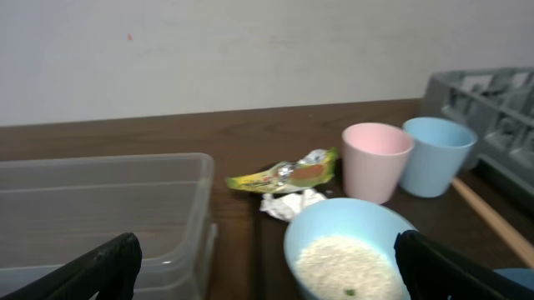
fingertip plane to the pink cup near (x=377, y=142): 23.8 cm
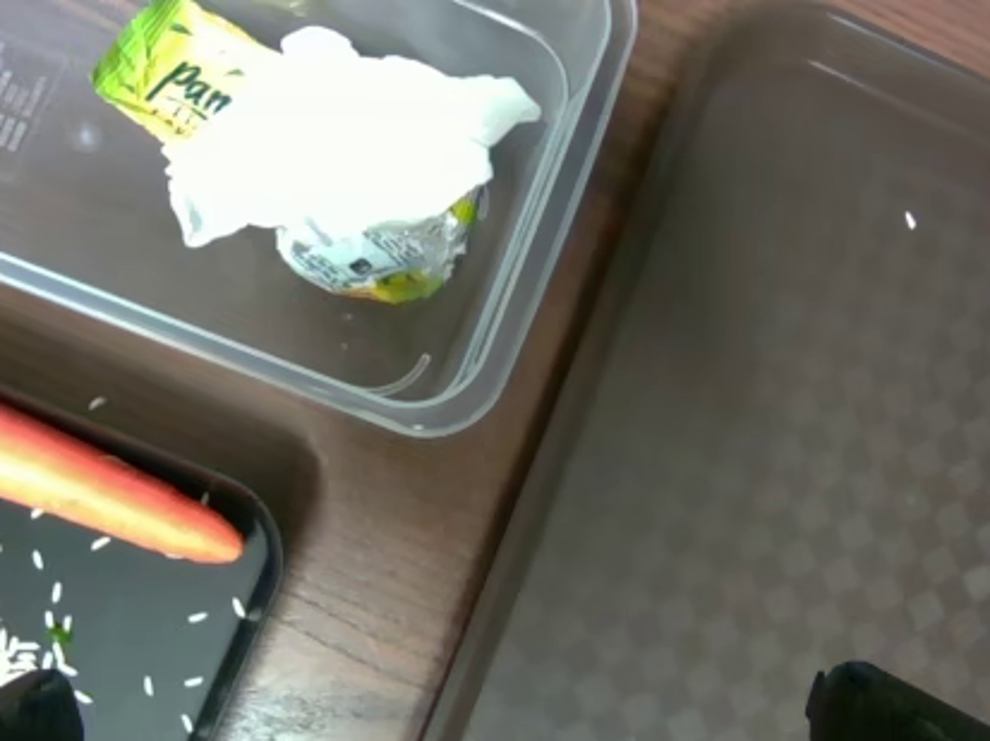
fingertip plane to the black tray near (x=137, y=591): 13.6 cm
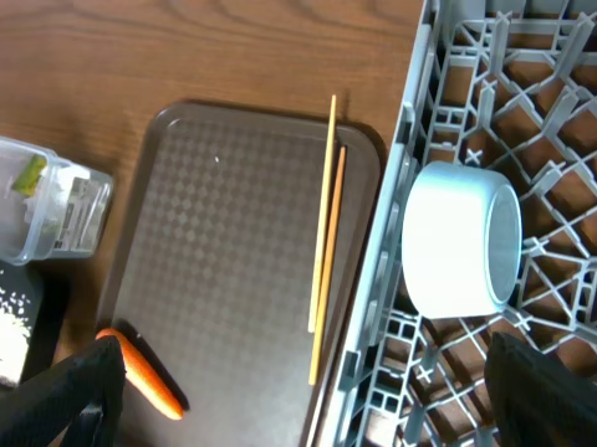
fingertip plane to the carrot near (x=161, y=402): 24.4 cm
